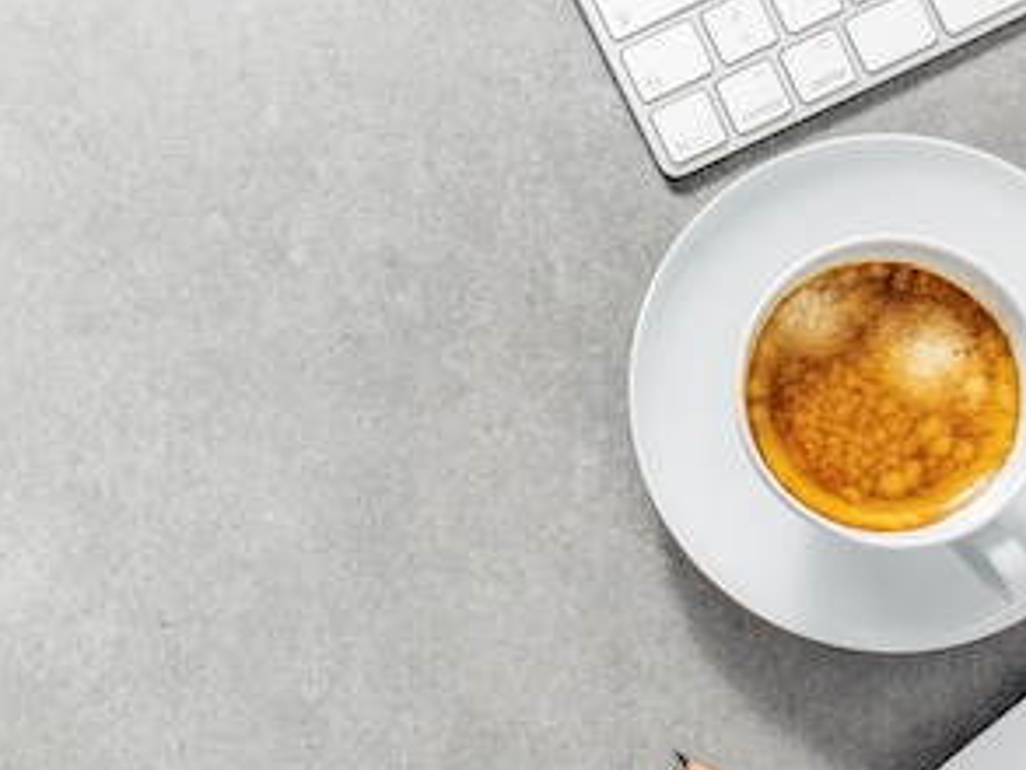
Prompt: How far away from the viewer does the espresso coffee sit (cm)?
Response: 74.9

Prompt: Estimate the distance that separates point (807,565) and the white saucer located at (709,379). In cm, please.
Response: 5.4

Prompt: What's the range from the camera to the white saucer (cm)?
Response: 76.5

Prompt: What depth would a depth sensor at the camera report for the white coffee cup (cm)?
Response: 73.2

